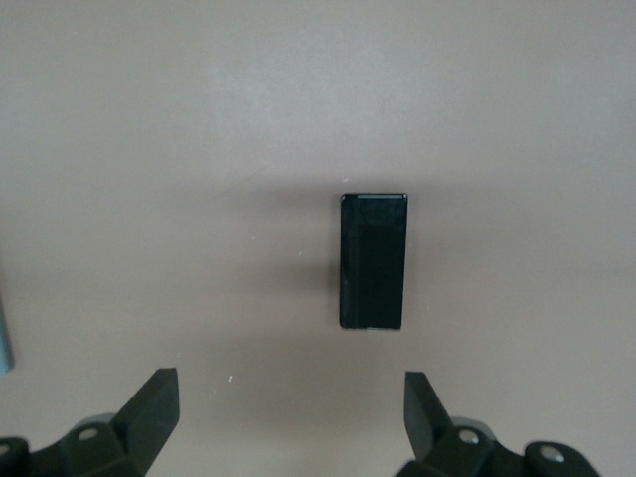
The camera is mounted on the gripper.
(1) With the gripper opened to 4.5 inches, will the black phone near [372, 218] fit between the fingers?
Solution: yes
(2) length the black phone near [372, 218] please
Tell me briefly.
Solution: My estimate is 6.1 inches.
